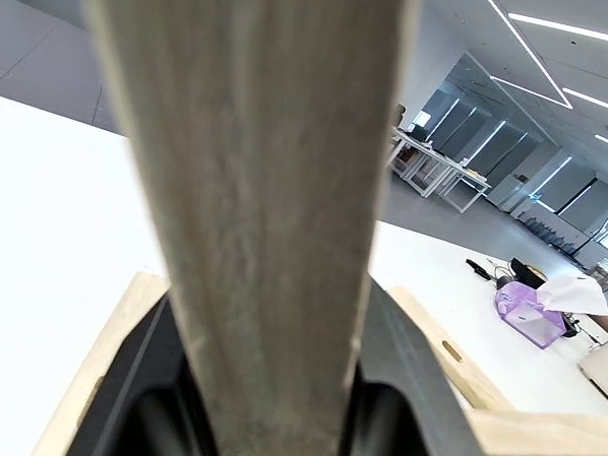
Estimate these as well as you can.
I want to know how far the leg at (262, 218) is from the camera.
A. 0.048 m
B. 0.022 m
A. 0.048 m

Work out how far the spot at pixel (543, 318) is from the camera's viewpoint.
A. 0.657 m
B. 0.373 m
A. 0.657 m

In the actual world, the spot at pixel (55, 120) is how far from the leg at (262, 218)?
A. 0.280 m
B. 0.475 m
B. 0.475 m

